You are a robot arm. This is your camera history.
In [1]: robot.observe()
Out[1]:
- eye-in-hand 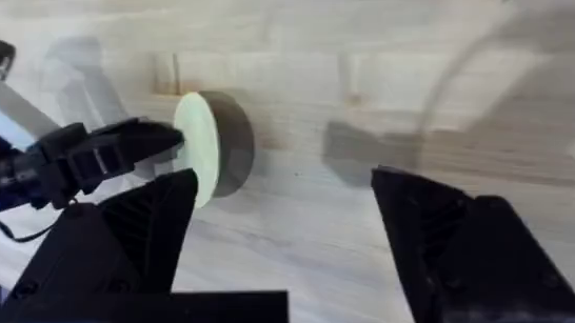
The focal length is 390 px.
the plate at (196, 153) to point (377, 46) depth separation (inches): 3
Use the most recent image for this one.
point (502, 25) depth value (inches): 10
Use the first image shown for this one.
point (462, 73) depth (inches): 11
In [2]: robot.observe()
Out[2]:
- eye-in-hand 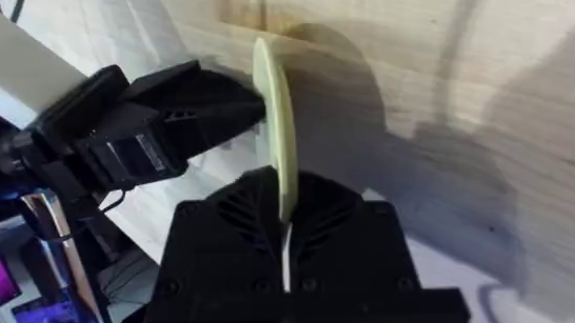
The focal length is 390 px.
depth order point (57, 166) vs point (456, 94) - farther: point (57, 166)
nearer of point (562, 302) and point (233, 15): point (562, 302)
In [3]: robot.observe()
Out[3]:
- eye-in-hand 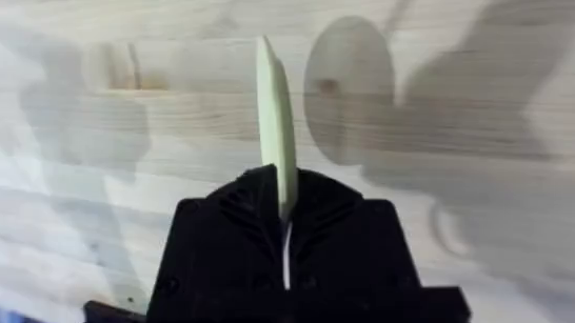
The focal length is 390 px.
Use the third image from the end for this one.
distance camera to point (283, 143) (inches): 14
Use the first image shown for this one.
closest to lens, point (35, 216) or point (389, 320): point (389, 320)
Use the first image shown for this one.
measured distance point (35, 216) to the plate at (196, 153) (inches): 15
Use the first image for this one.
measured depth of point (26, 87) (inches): 21
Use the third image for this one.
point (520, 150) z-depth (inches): 11
